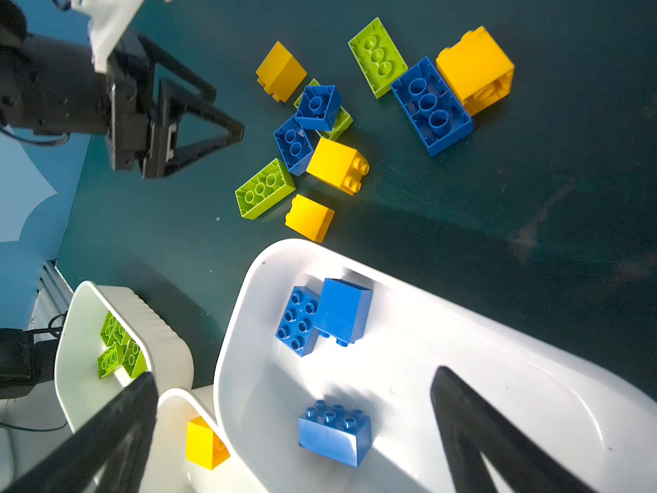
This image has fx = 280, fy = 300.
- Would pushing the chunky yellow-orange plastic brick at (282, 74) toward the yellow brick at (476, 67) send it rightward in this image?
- Yes.
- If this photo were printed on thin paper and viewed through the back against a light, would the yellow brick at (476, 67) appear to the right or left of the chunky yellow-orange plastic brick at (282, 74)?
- Left.
